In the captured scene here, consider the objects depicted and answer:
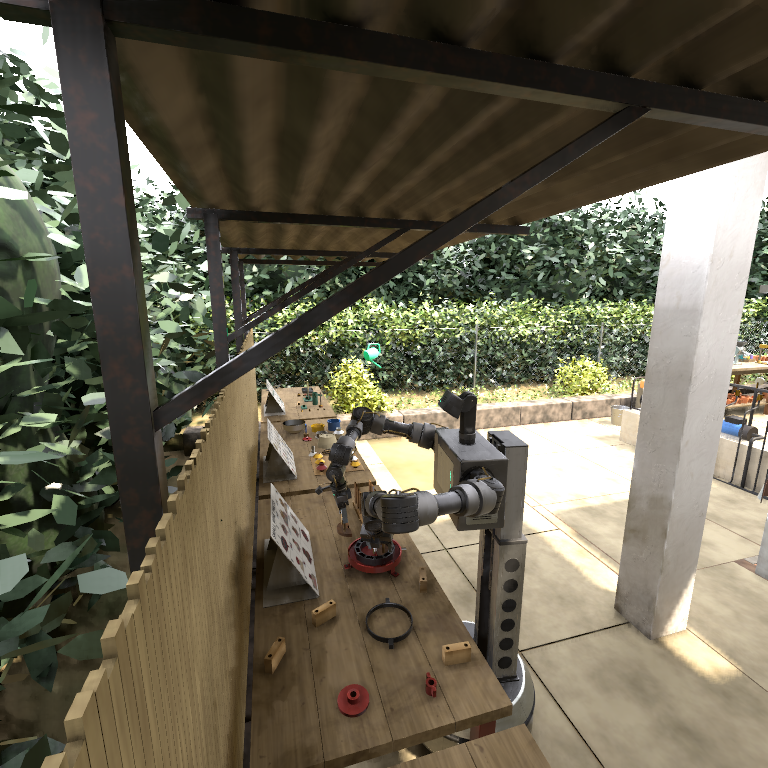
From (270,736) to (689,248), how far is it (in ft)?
7.958

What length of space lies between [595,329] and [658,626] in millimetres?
6089

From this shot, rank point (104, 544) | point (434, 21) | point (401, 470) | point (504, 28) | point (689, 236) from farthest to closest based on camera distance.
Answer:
point (401, 470), point (104, 544), point (689, 236), point (504, 28), point (434, 21)

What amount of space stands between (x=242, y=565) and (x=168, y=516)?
1277mm

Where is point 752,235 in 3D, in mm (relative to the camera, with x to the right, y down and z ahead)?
(1667, -672, 1847)

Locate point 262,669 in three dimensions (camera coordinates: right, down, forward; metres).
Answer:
(-0.348, 0.819, 1.171)

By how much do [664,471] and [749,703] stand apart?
107.3 centimetres

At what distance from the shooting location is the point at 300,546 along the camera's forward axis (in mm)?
1597

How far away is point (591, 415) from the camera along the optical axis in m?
6.310

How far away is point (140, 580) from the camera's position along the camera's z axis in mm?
462

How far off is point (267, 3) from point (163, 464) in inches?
29.72

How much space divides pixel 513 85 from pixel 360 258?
1404 mm

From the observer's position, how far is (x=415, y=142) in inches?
46.26

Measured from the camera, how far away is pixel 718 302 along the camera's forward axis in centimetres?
187.1

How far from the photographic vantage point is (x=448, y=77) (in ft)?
2.229

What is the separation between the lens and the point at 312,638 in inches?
50.30

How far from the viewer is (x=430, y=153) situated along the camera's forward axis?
1178 mm

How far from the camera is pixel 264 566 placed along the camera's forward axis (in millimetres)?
1616

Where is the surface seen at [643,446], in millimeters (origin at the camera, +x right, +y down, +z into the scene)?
(1391, 335, 2188)

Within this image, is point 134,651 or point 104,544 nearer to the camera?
point 134,651

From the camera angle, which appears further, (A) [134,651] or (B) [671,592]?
(B) [671,592]

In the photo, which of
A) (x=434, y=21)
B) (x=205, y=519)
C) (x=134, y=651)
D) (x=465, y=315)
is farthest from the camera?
(x=465, y=315)
